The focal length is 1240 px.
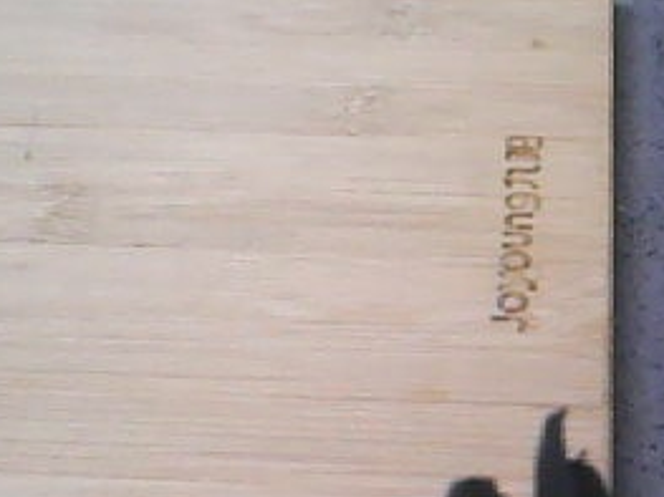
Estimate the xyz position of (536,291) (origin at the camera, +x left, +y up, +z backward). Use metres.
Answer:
(-0.049, -0.010, -0.298)

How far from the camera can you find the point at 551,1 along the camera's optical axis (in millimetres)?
379

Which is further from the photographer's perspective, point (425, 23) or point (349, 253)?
point (425, 23)

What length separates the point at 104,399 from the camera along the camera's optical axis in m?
0.290

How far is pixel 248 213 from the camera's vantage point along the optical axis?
0.328 m

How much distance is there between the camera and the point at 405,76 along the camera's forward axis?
361mm

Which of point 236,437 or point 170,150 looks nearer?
point 236,437

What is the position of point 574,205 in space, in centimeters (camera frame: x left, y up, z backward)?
(-6.2, 1.1, -31.6)

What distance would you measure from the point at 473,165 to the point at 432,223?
2.4cm

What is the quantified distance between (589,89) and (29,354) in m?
0.165

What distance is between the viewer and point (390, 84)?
1.177 ft

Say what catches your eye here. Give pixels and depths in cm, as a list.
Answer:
- cutting board (135, 311): 30.8 cm

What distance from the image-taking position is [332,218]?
32.3cm

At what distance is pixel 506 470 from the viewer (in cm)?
26.3

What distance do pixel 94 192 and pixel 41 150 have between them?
25 millimetres

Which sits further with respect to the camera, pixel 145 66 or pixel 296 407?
pixel 145 66

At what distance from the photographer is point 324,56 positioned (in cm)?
37.1

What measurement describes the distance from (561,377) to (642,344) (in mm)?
36
